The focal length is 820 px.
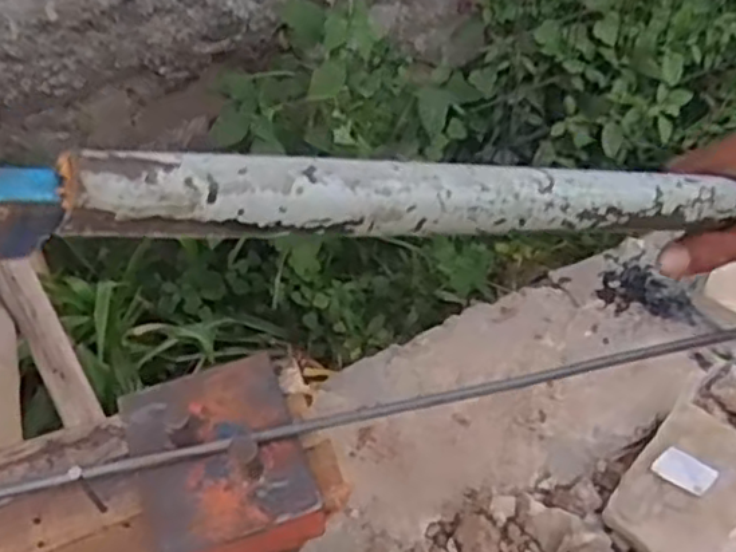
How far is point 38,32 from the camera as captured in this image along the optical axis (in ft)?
4.712

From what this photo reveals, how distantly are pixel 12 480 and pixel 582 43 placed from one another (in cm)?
183.7

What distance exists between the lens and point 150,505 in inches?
17.12

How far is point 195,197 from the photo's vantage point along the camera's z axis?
10.70 inches

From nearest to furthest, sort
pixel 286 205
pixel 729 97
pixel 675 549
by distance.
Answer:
pixel 286 205 < pixel 675 549 < pixel 729 97

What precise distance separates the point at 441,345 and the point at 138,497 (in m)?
1.160

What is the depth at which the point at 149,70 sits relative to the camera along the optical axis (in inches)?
62.45

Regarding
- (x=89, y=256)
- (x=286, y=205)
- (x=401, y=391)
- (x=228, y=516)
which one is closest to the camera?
(x=286, y=205)

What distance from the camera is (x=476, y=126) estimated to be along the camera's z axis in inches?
80.60

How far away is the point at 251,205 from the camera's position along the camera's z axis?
0.934ft

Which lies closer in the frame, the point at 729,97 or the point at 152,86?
the point at 152,86

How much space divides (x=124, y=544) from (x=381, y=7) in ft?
4.862

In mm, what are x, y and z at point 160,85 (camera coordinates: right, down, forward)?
(-417, -383, 1632)

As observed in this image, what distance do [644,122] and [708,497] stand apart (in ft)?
3.478

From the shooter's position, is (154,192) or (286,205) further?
(286,205)

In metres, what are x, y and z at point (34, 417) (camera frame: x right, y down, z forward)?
(-0.482, 0.204, 1.168)

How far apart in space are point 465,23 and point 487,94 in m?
0.184

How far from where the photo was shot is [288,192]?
0.292m

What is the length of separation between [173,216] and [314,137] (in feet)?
4.370

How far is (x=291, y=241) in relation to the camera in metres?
1.921

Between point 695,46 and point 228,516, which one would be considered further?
point 695,46

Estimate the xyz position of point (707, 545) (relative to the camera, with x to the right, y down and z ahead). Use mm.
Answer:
(546, 436, 1340)

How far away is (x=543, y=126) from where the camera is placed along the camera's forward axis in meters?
2.071
